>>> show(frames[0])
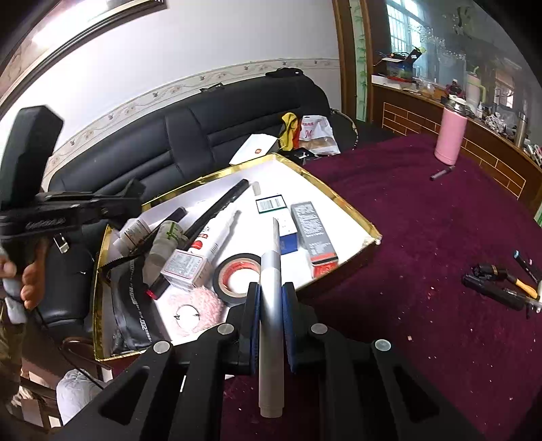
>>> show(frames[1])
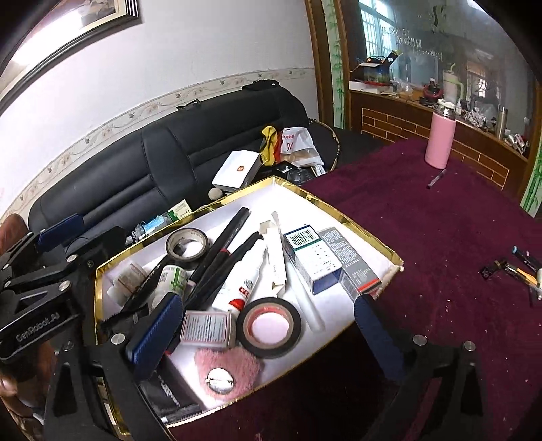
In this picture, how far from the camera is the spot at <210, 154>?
It's about 39.2 in away.
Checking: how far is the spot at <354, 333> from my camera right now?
7.1 in from the camera.
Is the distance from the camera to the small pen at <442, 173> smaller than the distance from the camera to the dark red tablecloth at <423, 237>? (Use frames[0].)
nope
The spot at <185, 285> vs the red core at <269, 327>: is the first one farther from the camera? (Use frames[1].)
yep
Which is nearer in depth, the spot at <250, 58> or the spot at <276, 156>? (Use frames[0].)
Pretty sure it's the spot at <276, 156>.
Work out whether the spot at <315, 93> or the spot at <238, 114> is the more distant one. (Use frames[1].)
Probably the spot at <315, 93>.
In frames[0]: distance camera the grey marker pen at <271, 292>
Approximately 4.5 in.
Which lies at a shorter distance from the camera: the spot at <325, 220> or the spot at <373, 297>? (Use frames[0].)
The spot at <373, 297> is closer.
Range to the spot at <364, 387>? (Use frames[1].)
I'd say 5.5 in.
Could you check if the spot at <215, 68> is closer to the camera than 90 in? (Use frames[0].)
yep
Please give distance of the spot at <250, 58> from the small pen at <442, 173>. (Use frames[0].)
52.0 in or so.
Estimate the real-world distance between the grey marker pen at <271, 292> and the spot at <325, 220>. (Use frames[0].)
Best guess: 6.4 in.
